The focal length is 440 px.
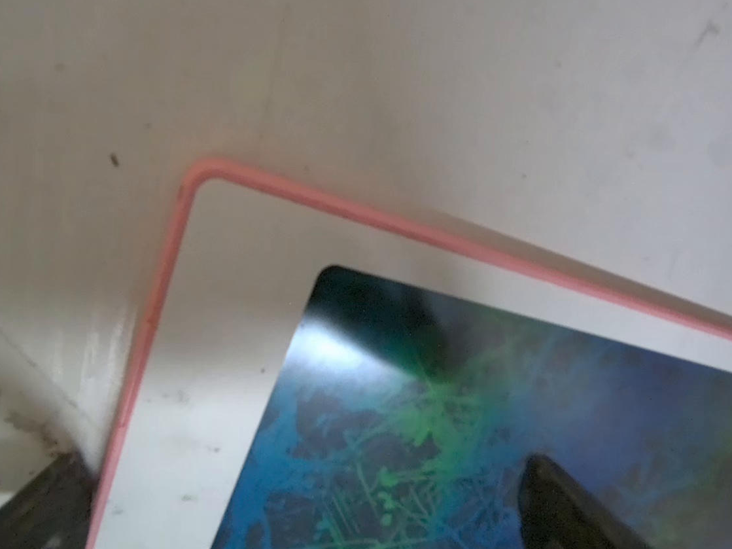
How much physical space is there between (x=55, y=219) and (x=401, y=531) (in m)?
0.119

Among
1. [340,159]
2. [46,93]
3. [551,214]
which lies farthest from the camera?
[551,214]

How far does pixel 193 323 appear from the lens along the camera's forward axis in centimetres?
8.8

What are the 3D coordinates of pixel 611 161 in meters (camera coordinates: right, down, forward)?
(0.055, -0.025, 0.107)

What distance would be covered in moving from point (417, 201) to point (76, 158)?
0.065 m

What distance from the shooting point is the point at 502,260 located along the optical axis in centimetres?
10.7

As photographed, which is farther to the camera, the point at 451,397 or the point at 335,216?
the point at 451,397

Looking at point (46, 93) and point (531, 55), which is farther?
point (531, 55)

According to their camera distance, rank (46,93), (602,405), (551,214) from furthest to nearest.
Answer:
(602,405) > (551,214) > (46,93)

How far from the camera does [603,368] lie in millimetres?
135

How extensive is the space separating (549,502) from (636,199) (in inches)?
2.69

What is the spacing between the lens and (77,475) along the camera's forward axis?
0.290 feet

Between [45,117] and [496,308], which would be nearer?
[45,117]

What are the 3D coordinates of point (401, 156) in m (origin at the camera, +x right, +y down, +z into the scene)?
(0.007, -0.022, 0.088)

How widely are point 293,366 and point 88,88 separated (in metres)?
0.065

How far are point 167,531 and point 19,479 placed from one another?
3.5 cm

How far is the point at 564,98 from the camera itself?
9.6cm

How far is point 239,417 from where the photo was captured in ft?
0.325

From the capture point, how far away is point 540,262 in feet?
0.373

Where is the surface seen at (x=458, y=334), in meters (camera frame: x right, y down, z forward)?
(0.021, 0.013, 0.112)

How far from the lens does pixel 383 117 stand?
0.274 ft

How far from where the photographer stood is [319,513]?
0.120 metres

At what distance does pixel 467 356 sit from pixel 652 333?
0.058m
